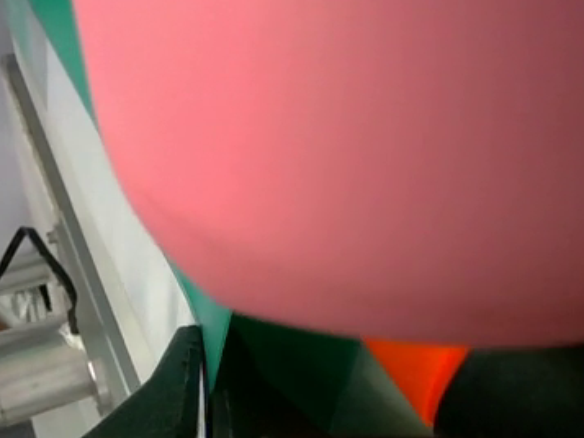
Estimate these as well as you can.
How far is the spot at pixel (282,414) away from the spot at pixel (82,175)?
[A] 0.51m [B] 0.11m [C] 0.31m [D] 0.18m
=> C
Could you estimate how far the spot at pixel (53,234) is from the camera?
[A] 1.04m [B] 0.70m [C] 0.48m [D] 1.53m
=> C
does the spot at pixel (82,175) sit further than 0.5m away from the lens
[A] No [B] Yes
=> A
Along the viewing direction, how far away is the spot at pixel (282,414)?
[A] 0.05m [B] 0.09m [C] 0.25m [D] 0.15m
=> B
distance from camera to the spot at pixel (85,160)?
[A] 0.21m [B] 0.89m [C] 0.34m [D] 0.55m
=> C
What's the front-to-back distance from the spot at pixel (198,360) to the spot at pixel (35,196), relative to the camera?
[A] 0.49m [B] 0.83m
=> A
